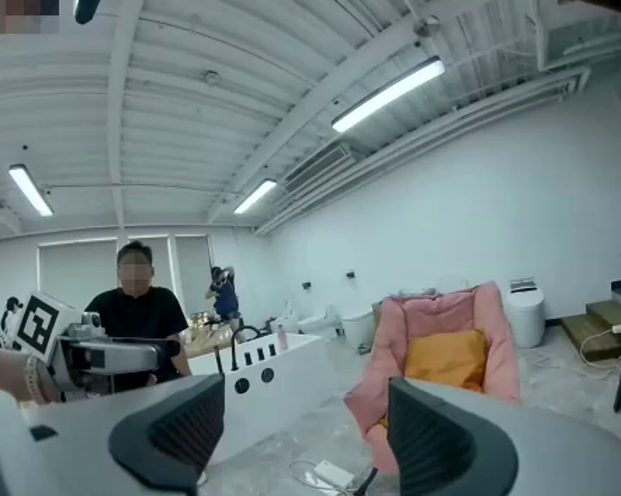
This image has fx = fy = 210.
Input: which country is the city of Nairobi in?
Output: Nairobi is in Kenya.
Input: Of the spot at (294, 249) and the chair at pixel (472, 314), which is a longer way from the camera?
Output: The spot at (294, 249).
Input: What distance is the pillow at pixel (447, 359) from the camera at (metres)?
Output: 0.69 m.
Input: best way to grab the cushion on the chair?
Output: Pinch an edge, lift gently.
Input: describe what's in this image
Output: A wide-angle view past two dark gripper jaws shows a white-walled room with a padded chair holding a cushion, a white tub, some toilets, and a couple of people in the background.
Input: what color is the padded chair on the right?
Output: The padded chair is pink.
